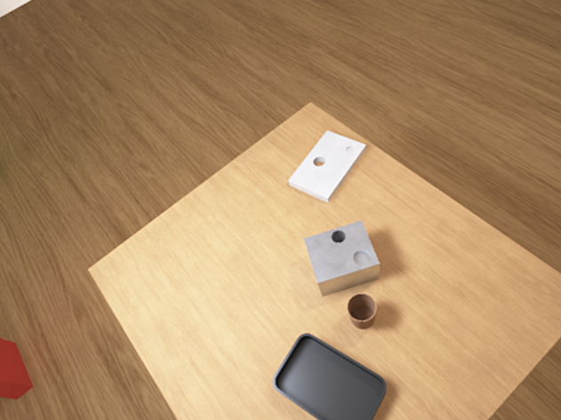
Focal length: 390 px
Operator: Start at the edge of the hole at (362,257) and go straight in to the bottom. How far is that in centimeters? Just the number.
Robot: 1
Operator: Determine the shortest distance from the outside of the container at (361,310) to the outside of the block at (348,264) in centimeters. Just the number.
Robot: 4
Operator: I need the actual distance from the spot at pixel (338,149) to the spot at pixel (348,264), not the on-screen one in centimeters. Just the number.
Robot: 34
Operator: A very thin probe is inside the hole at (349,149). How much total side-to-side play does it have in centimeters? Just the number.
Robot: 2
